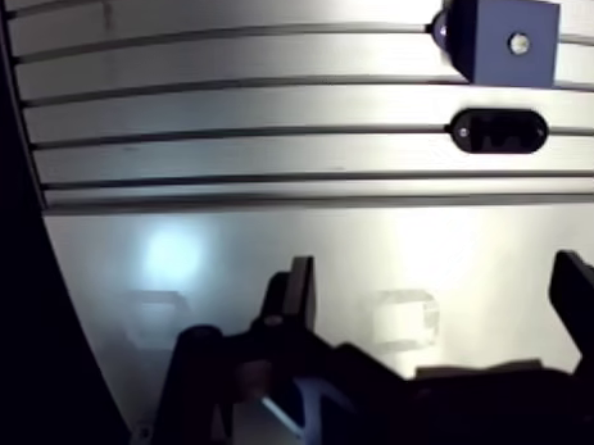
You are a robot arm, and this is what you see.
Query: For the blue cube-shaped block located at <503, 41> and the smooth metal plate located at <258, 245>, whose distance to the camera is larger? Answer in a sentence.
Result: The smooth metal plate is deeper.
Query: Edge to edge, how wide is the black oval holder located at <499, 130>? I need it in centimetres. A rough figure will do. Tell me briefly.
Result: Approximately 4 centimetres.
